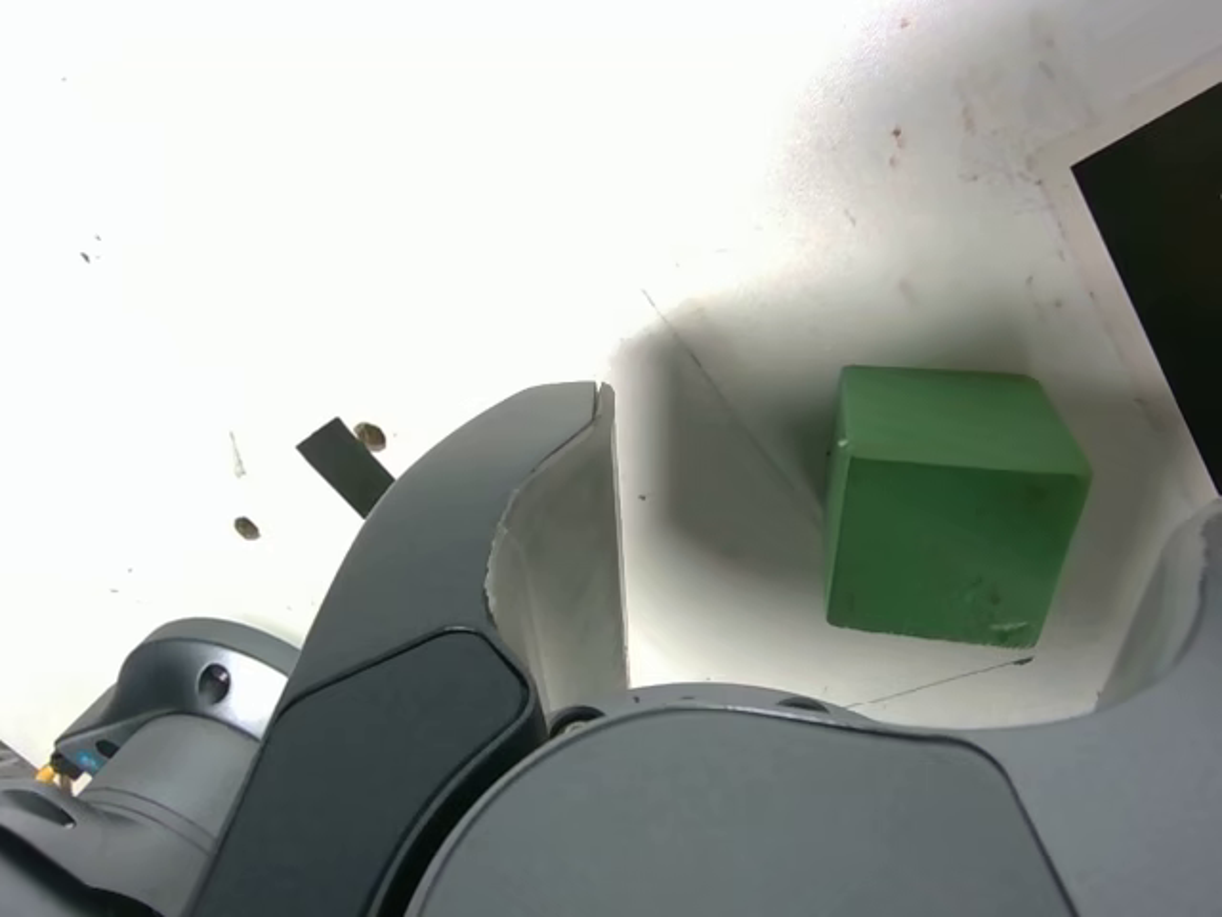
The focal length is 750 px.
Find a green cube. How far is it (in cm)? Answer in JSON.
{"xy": [948, 507], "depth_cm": 13.0}
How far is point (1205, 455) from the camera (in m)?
0.155
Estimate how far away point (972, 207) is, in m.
0.141
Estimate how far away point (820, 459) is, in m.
0.176
